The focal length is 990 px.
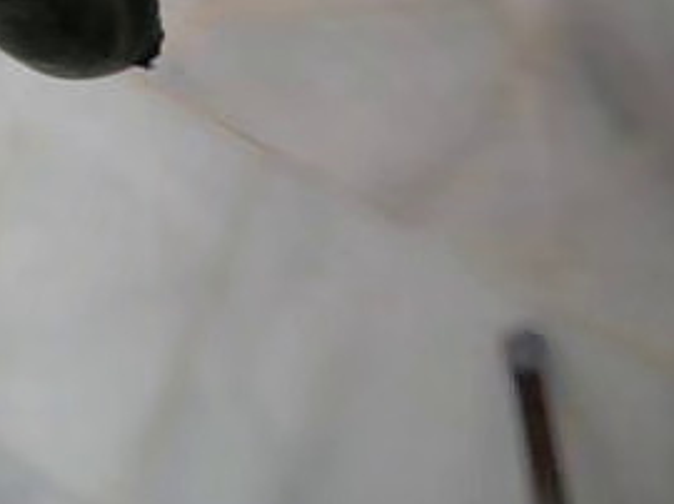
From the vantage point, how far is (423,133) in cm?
64.2

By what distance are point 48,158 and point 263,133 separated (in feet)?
0.463

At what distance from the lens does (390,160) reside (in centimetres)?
64.9

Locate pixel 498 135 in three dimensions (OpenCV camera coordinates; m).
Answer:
(0.104, -0.076, 0.638)

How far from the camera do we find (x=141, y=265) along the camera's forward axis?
68.4cm

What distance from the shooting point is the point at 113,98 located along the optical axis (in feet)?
2.161

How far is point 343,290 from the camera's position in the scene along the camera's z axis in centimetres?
67.3

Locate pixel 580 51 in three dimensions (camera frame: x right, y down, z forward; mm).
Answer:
(158, -131, 628)

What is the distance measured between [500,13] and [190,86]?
0.205 metres

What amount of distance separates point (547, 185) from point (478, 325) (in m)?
0.105

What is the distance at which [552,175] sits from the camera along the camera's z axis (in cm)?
64.1

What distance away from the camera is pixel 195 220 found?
67.3 cm

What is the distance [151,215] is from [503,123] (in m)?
0.238

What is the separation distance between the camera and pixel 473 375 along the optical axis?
0.678m

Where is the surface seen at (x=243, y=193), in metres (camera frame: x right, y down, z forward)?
(-0.061, -0.040, 0.665)

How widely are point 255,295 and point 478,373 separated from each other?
0.157 meters

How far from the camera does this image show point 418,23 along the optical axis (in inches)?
24.65

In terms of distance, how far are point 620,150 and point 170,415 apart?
0.349m
